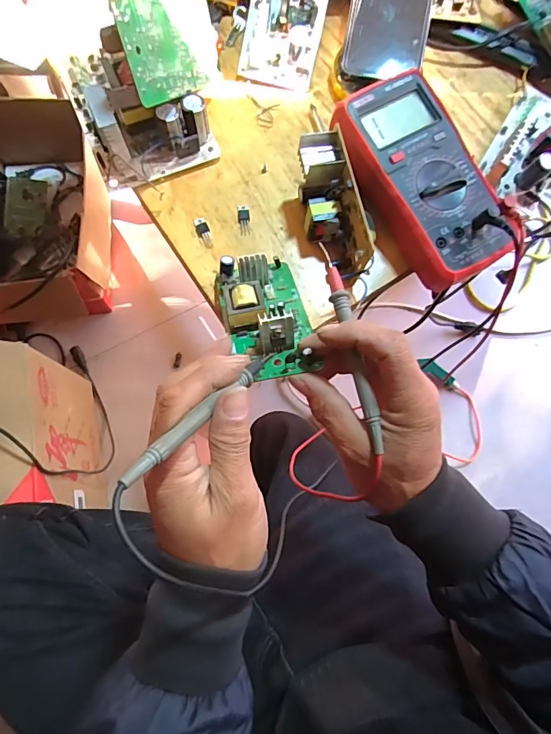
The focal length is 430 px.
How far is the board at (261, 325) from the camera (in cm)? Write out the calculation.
Edges: (244, 255), (286, 377)
Real span ≈ 9.8 cm
Apparent span = √((286 - 244)² + (377 - 255)²) = 129 px
Depth = focal length × real span / apparent span = 430 × 9.8 / 129 = 32.7 cm
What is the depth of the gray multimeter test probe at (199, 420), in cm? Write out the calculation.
Edges: (120, 485), (272, 354)
Real span ≈ 11.8 cm
Apparent span = √((272 - 120)² + (485 - 354)²) = 201 px
Depth = focal length × real span / apparent span = 430 × 11.8 / 201 = 25.2 cm
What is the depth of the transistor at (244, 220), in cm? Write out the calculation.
Edges: (243, 205), (244, 234)
Real span ≈ 2.7 cm
Apparent span = √((244 - 243)² + (234 - 205)²) = 29 px
Depth = focal length × real span / apparent span = 430 × 2.7 / 29 = 40.0 cm
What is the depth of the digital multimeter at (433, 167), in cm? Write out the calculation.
Edges: (365, 87), (476, 274)
Real span ≈ 18.6 cm
Apparent span = √((476 - 365)² + (274 - 87)²) = 217 px
Depth = focal length × real span / apparent span = 430 × 18.6 / 217 = 36.9 cm
